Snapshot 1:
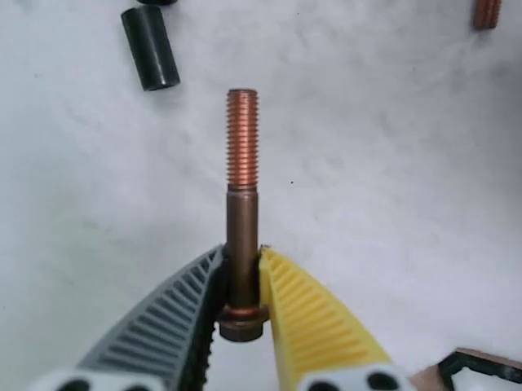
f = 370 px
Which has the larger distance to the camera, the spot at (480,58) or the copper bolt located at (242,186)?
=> The spot at (480,58).
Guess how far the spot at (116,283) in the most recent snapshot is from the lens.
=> 216 millimeters.
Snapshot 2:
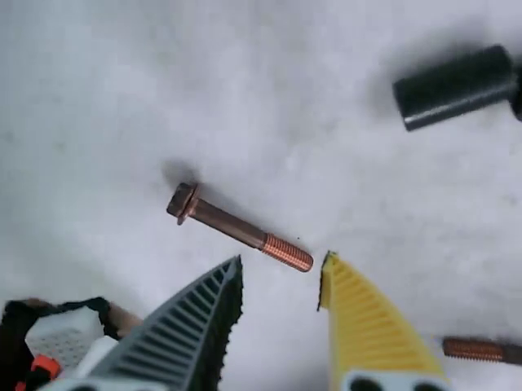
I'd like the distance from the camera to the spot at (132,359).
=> 82 millimeters.
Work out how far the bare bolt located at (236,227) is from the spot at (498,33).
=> 124 millimeters.
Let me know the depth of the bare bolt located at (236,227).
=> 171 millimeters.
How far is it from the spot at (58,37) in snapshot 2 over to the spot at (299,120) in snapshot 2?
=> 99 millimeters.
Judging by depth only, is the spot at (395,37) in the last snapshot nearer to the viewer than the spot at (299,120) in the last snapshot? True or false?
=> True.
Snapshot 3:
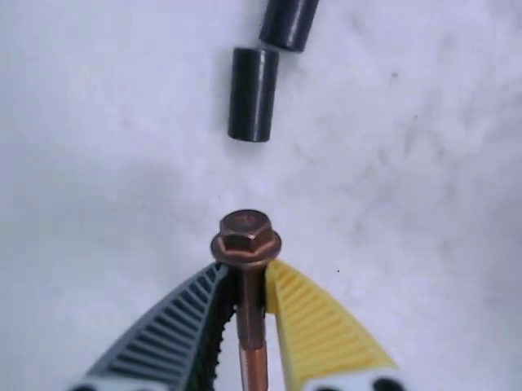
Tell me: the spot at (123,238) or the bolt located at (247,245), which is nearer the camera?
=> The bolt located at (247,245).
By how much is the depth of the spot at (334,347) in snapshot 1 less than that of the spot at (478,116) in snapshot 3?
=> 67 millimeters.
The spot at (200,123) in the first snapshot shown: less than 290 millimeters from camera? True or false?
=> True.
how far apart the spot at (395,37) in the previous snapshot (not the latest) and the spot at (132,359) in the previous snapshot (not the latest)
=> 126 millimeters.
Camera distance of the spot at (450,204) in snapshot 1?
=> 179 millimeters.
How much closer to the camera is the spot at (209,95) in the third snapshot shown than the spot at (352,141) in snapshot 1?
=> 24 millimeters.
